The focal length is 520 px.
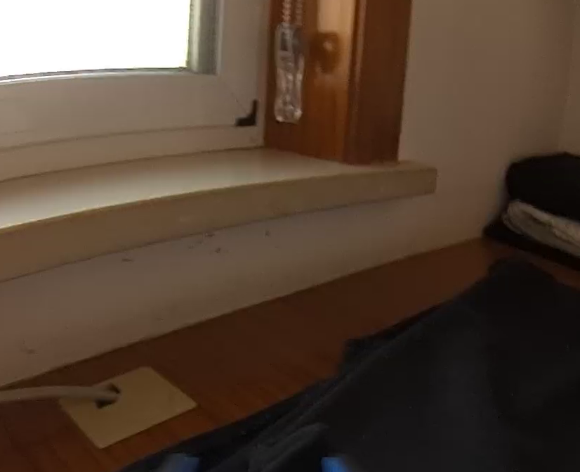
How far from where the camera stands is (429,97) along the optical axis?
565 mm

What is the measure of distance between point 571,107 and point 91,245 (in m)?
0.93

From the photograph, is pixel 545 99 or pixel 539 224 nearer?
pixel 539 224

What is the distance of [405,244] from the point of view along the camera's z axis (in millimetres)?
602

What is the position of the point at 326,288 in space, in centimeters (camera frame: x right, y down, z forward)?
(3.5, 4.9, 49.8)

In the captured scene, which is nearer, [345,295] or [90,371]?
[90,371]

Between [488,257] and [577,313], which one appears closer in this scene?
[577,313]

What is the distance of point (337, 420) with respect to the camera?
259mm

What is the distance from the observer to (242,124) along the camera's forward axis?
0.50m

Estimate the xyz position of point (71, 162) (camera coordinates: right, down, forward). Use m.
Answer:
(-0.170, -0.063, 0.392)

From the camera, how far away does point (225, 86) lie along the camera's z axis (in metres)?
0.48

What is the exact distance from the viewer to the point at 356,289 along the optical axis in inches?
19.92

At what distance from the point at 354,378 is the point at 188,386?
0.10 m

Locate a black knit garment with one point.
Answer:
[496, 392]

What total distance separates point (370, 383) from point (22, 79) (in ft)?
1.05

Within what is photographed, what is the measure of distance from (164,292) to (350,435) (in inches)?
7.10

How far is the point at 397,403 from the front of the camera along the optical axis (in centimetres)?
27.9

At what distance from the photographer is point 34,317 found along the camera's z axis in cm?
29.5
